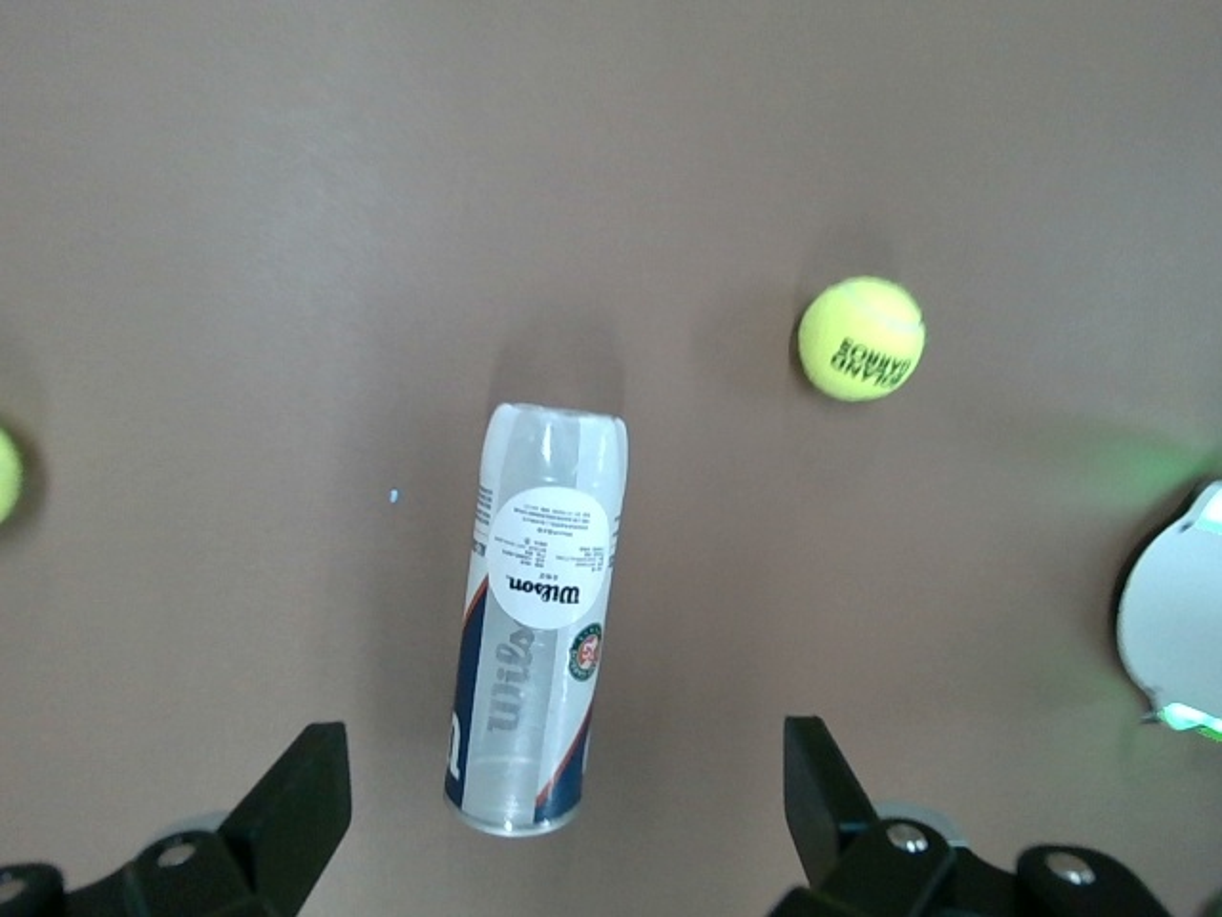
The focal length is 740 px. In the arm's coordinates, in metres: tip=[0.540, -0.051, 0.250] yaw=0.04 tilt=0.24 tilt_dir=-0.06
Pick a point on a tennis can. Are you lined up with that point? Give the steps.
Tennis can: pixel (537, 619)
Going straight down, the gripper lands at: (490, 527)
Error right in the image ≈ 0.019 m
Error up in the image ≈ -0.044 m
Image right, in the arm's axes = (cos(yaw), sin(yaw)) = (cos(0.04), sin(0.04)) = (0.999, 0.040)
Image up, in the arm's axes = (-sin(yaw), cos(yaw)) = (-0.040, 0.999)
Move = error right · image right + error up · image up = 0.019 · (0.999, 0.040) + (-0.044) · (-0.040, 0.999) = (0.021, -0.043) m
Target = tip + move = (0.540, -0.051) + (0.021, -0.043) = (0.561, -0.094) m
Distance to move = √(0.021² + (-0.043)²) = 0.048 m
Lined up (within 0.02 m)? 0.048 ≥ 0.02, so no
